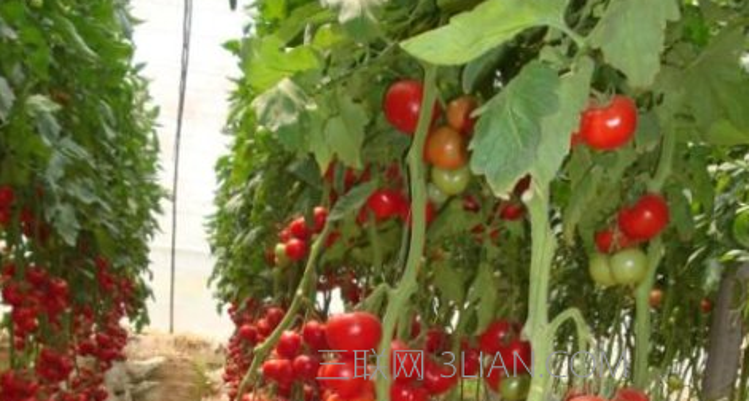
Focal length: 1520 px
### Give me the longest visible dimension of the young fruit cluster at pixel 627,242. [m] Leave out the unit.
0.13

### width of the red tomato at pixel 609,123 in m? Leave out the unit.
0.07

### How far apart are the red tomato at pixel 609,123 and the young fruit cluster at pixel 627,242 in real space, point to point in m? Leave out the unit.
0.39

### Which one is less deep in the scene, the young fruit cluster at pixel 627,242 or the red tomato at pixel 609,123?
red tomato

